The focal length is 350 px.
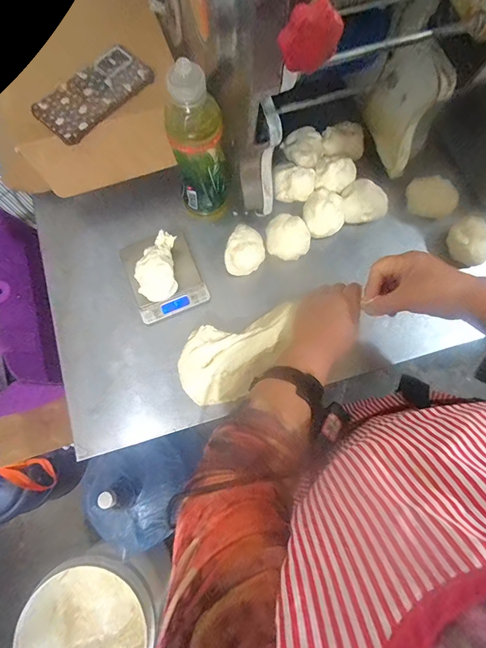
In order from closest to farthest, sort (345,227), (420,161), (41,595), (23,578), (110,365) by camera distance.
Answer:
(110,365)
(345,227)
(420,161)
(41,595)
(23,578)

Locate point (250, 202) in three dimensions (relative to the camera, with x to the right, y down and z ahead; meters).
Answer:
(0.011, -0.176, 0.507)

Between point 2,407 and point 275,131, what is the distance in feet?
1.86

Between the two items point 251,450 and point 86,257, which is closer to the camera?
point 251,450

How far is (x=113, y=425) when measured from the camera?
0.48 m

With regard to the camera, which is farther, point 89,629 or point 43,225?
point 89,629

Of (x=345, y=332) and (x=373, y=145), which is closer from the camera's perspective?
(x=345, y=332)

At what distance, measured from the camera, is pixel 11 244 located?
566 millimetres

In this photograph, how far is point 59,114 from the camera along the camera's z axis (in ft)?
1.58

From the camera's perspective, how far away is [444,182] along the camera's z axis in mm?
533

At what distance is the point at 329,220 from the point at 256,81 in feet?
0.84

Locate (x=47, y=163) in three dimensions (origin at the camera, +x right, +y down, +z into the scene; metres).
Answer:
(-0.277, -0.228, 0.492)

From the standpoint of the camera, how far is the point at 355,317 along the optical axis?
0.43 metres

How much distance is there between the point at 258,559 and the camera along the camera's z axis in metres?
0.21

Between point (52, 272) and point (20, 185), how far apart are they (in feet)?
0.48

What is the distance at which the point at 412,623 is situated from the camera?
137mm

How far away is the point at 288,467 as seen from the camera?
1.018 feet

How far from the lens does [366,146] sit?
1.941 feet

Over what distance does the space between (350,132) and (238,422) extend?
1.605 ft

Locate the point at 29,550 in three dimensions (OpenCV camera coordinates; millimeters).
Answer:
(-739, 784, 1205)

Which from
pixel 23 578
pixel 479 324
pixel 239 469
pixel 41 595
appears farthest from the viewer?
pixel 23 578

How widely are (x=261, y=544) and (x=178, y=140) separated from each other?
402mm

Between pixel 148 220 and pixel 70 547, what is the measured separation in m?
1.27
